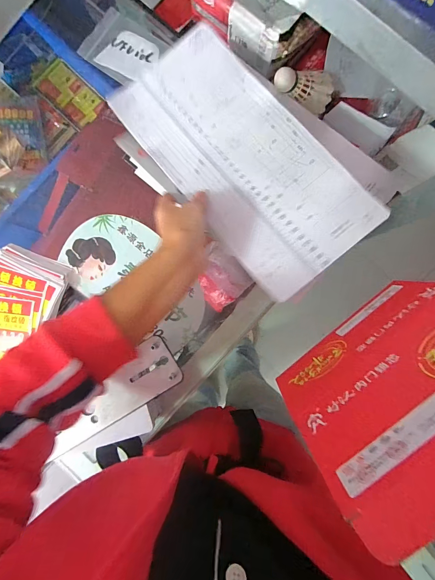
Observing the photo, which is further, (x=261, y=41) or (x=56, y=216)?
(x=56, y=216)

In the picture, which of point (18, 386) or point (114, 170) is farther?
point (114, 170)

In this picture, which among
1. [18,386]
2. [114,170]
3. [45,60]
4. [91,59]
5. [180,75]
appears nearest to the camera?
[18,386]

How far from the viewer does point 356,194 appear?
1.151 feet

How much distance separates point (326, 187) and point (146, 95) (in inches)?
9.76

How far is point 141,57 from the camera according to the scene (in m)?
0.42

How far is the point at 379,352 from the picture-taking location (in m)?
0.26

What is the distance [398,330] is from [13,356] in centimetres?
32.0

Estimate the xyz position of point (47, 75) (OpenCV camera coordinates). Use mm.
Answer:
(-384, -486, 671)

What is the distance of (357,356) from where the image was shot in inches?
11.07

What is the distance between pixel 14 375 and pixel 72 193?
410 mm

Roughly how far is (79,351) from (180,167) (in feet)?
0.80

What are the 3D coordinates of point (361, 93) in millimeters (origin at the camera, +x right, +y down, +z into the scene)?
(202, -278, 435)

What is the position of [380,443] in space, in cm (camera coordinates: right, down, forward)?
(10.0, 9.5, 19.4)

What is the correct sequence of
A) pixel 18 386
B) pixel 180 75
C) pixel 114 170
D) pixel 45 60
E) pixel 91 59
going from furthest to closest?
pixel 45 60
pixel 114 170
pixel 91 59
pixel 180 75
pixel 18 386

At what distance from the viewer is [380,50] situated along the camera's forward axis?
0.25 m

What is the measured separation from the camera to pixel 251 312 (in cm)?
41.5

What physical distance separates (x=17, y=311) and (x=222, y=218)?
0.30 metres

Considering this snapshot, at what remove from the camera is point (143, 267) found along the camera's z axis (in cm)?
28.0

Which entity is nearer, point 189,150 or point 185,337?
point 189,150

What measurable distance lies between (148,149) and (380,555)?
40.9 centimetres

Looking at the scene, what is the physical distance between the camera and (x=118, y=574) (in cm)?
14.3

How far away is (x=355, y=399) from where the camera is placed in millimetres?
241
